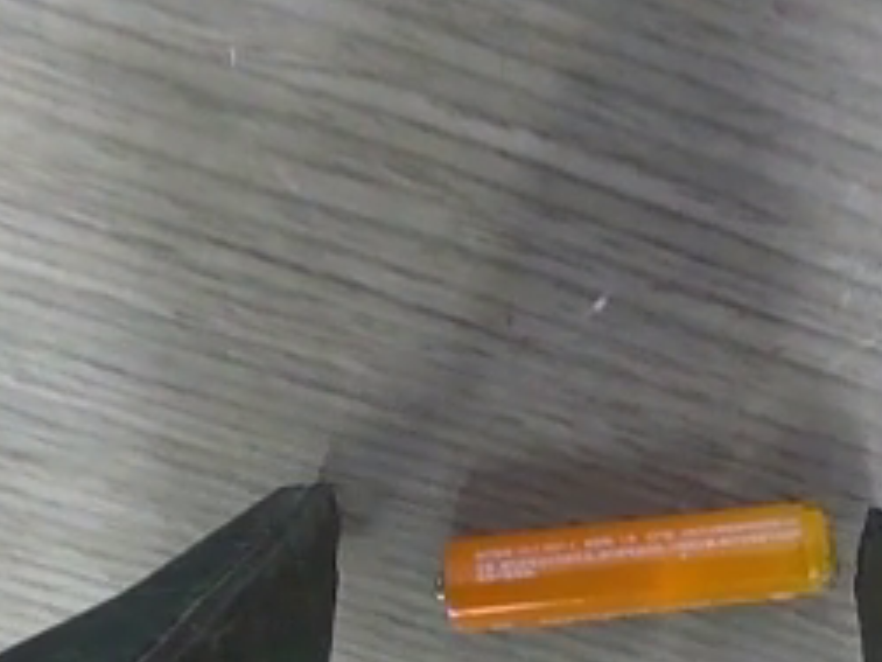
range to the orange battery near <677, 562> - 14.7 cm
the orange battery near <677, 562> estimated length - 4.2 cm
